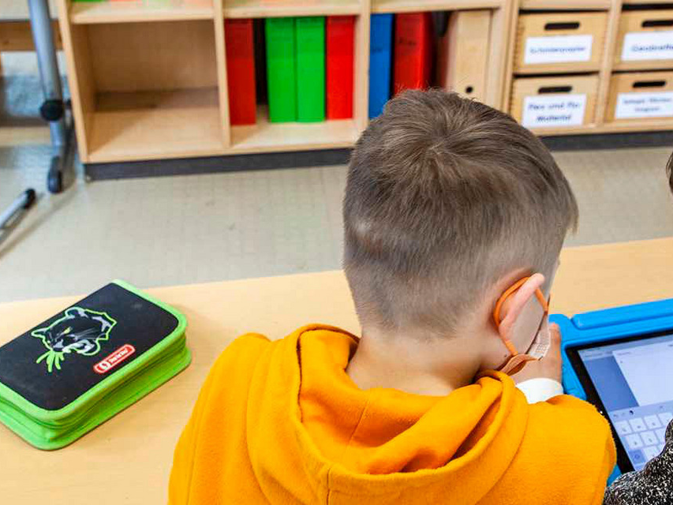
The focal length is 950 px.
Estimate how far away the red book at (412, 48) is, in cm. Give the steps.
Edge pixels: (411, 12), (411, 90)
True span ≈ 22.9 cm
Span in pixels = 90 − 12 = 78 px
Distance = focal length × true span / span in pixels = 950 × 22.9 / 78 = 278.9 cm
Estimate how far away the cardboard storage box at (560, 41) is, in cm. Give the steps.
Edge pixels: (516, 43), (605, 41)
True span ≈ 25.7 cm
Span in pixels = √((605 − 516)² + (43 − 41)²) = 89 px
Distance = focal length × true span / span in pixels = 950 × 25.7 / 89 = 274.3 cm
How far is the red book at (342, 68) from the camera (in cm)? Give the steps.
Edge pixels: (340, 16), (340, 119)
True span ≈ 30.5 cm
Span in pixels = 119 − 16 = 103 px
Distance = focal length × true span / span in pixels = 950 × 30.5 / 103 = 281.3 cm
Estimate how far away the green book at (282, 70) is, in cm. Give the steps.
Edge pixels: (279, 17), (283, 122)
True span ≈ 30.6 cm
Span in pixels = √((283 − 279)² + (122 − 17)²) = 105 px
Distance = focal length × true span / span in pixels = 950 × 30.6 / 105 = 276.9 cm
